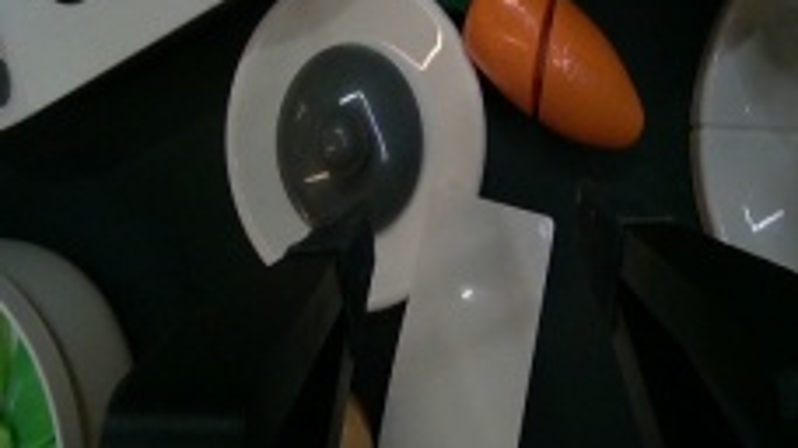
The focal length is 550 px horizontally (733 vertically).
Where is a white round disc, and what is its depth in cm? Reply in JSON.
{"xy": [446, 106], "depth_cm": 21.4}
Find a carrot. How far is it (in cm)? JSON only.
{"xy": [561, 47], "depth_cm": 19.9}
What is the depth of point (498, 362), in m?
0.22
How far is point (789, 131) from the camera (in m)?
0.22
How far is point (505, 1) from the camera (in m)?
0.20
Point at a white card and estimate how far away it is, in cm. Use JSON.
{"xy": [477, 372], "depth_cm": 21.7}
